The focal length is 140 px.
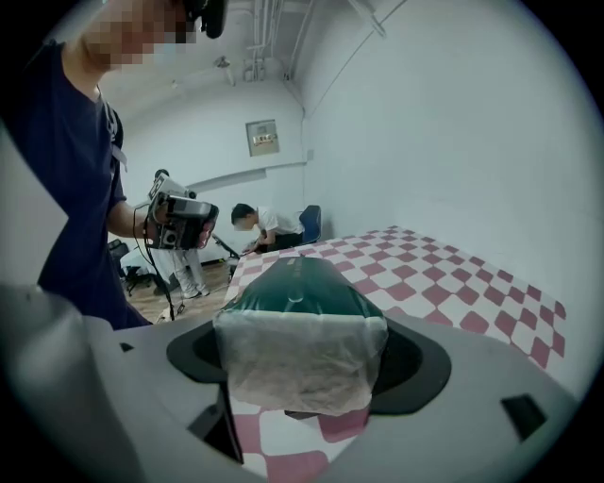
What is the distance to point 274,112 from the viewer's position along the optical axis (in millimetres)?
1726

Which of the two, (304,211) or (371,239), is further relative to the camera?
(304,211)

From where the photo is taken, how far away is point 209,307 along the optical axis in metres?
1.575

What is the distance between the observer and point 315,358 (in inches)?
2.72

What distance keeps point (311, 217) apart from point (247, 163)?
1.326 m

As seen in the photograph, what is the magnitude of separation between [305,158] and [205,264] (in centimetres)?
271.9

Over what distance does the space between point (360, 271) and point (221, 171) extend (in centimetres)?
240.1

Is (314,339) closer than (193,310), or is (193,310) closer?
(314,339)

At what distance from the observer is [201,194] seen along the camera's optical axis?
2.044 metres

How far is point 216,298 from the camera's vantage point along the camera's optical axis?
5.655 feet

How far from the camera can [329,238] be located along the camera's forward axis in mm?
2004

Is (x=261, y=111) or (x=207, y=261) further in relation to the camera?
(x=207, y=261)

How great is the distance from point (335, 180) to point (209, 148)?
78.26 inches

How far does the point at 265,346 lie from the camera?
70mm

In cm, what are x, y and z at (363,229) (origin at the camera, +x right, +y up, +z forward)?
(54.2, 10.2, 121.0)

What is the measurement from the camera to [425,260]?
450mm

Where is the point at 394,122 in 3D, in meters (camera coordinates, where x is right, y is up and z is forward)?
(0.530, 0.687, 0.592)
